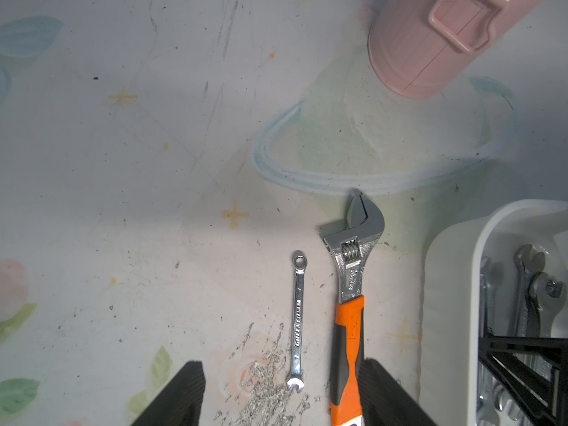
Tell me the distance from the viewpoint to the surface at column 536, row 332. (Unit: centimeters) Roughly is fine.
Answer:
23
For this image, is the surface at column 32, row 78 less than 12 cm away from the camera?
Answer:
no
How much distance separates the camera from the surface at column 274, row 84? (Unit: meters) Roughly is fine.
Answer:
0.23
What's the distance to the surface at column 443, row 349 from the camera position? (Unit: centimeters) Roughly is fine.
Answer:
18
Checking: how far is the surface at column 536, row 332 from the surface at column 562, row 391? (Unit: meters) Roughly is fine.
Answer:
0.11
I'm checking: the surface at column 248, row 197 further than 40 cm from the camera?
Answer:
no
